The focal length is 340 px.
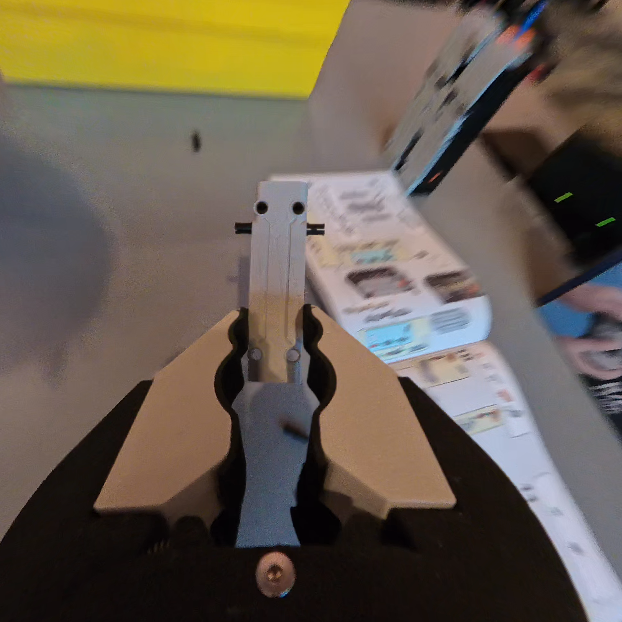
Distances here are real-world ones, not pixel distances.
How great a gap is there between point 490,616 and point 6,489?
0.20 metres

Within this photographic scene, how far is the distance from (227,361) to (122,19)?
0.971 ft

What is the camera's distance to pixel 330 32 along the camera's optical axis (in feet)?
1.04

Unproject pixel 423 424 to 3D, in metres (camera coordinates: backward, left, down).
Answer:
(-0.081, -0.026, 0.028)

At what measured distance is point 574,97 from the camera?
2554 mm

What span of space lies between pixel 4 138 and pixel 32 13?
0.274ft

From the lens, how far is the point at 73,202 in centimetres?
22.8

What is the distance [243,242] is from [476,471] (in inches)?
8.72

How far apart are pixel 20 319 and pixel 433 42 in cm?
59.9

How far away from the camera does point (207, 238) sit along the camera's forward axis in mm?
248

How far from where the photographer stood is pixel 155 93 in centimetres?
30.6

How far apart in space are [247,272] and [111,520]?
0.657 ft

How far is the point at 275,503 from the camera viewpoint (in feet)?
0.58

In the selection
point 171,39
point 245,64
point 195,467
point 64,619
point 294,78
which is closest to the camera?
point 64,619

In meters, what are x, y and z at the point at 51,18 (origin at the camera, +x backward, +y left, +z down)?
(-0.237, 0.182, -0.201)

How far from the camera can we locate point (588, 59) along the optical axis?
2985mm

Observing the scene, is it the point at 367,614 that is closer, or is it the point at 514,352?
the point at 367,614

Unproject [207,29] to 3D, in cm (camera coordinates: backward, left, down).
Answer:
(-27.8, 8.4, -21.8)

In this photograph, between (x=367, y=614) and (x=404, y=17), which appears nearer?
(x=367, y=614)

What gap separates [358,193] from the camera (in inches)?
12.59

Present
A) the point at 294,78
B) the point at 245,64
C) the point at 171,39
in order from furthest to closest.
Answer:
the point at 294,78 > the point at 245,64 > the point at 171,39

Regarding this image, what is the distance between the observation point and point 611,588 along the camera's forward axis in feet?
0.69

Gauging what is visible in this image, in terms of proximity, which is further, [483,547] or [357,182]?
[357,182]
